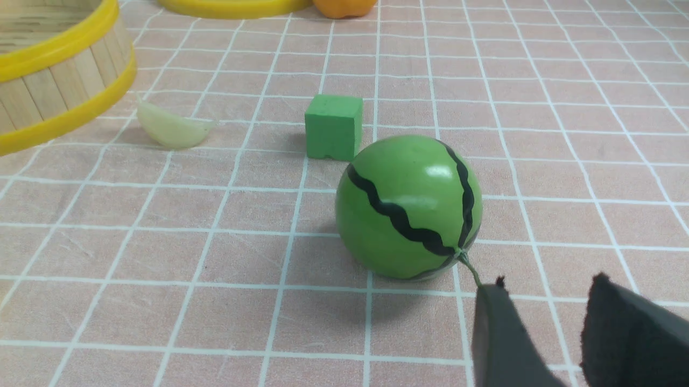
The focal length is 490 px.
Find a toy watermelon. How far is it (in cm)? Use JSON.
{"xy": [409, 206], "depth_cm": 22.6}
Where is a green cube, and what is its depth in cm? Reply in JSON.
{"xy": [334, 126], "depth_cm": 33.0}
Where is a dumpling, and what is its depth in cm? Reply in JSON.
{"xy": [172, 129], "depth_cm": 35.4}
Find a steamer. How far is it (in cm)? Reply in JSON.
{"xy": [54, 49], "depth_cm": 34.0}
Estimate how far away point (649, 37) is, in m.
0.503
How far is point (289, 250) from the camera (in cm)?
28.7
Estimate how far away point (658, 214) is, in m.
0.312
